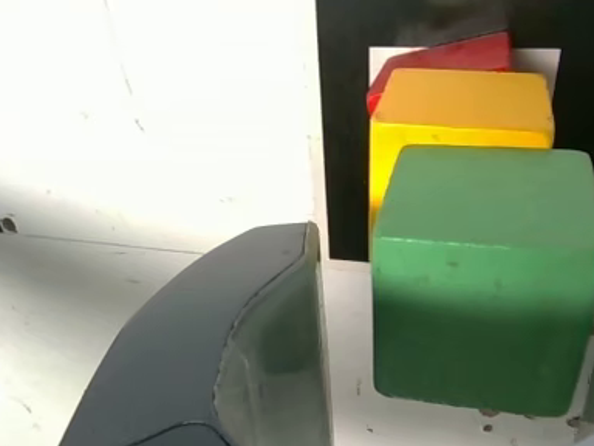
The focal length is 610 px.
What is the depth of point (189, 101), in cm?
23.3
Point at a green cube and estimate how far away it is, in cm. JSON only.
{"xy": [491, 237], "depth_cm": 10.1}
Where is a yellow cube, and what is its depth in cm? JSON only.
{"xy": [429, 107], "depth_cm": 14.1}
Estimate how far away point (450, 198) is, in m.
0.112
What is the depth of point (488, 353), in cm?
11.0
